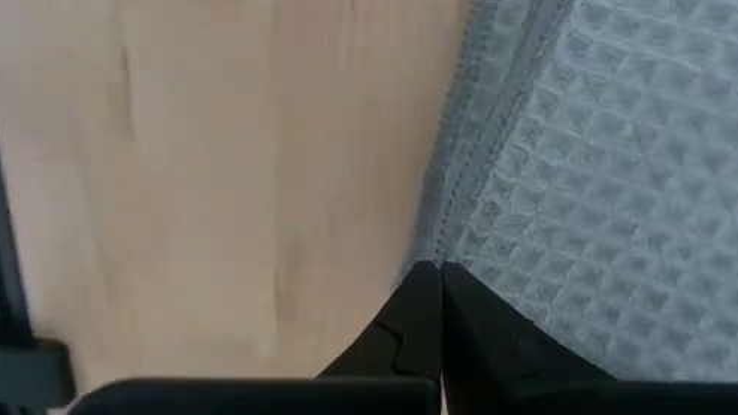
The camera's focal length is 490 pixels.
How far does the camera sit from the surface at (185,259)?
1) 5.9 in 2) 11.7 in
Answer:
1
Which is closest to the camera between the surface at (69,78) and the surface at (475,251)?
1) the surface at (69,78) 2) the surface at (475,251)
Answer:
2
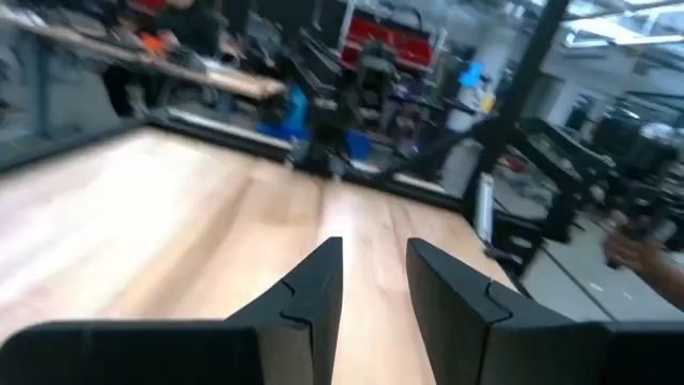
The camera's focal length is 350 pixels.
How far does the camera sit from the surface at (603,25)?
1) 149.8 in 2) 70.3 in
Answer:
1
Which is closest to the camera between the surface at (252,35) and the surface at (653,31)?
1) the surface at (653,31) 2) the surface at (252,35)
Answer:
2
